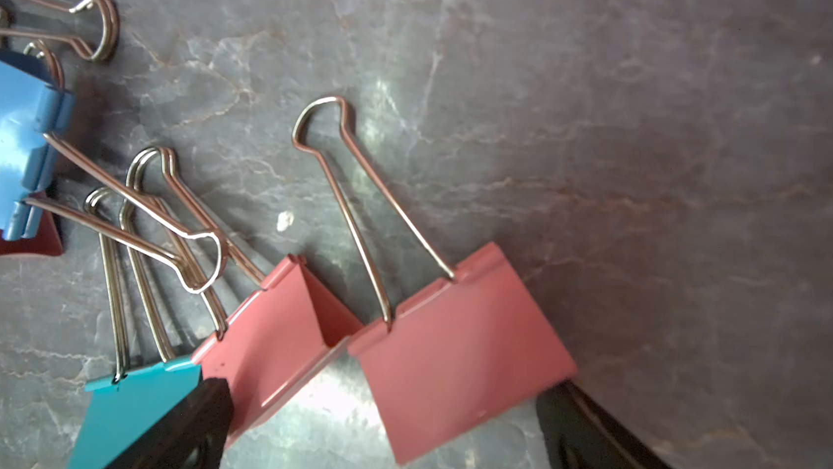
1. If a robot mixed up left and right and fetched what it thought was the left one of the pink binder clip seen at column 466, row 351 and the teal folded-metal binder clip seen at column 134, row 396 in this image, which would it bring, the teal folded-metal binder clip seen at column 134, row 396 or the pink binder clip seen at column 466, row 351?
the pink binder clip
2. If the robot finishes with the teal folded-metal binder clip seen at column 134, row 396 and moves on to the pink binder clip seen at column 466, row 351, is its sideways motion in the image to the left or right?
right
